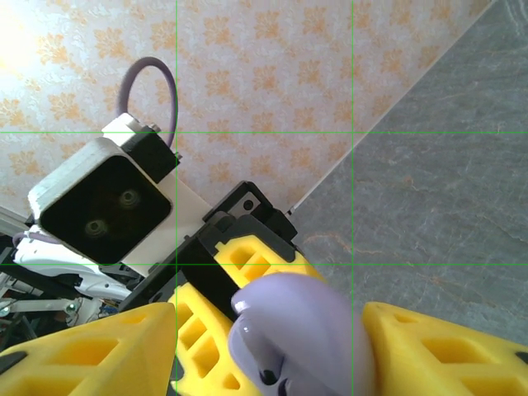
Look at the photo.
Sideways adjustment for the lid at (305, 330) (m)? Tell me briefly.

About 0.009 m to the right, I think.

